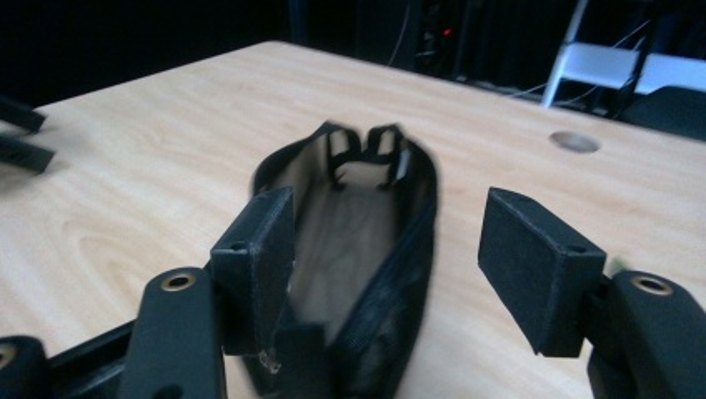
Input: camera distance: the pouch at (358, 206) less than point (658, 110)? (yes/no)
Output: yes
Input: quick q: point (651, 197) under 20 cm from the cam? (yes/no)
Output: no
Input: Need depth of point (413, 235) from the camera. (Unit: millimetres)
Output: 166 mm
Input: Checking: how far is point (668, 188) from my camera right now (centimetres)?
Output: 33.0 cm
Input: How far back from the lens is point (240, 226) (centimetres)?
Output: 7.7 cm
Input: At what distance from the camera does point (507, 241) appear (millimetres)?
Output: 88 mm
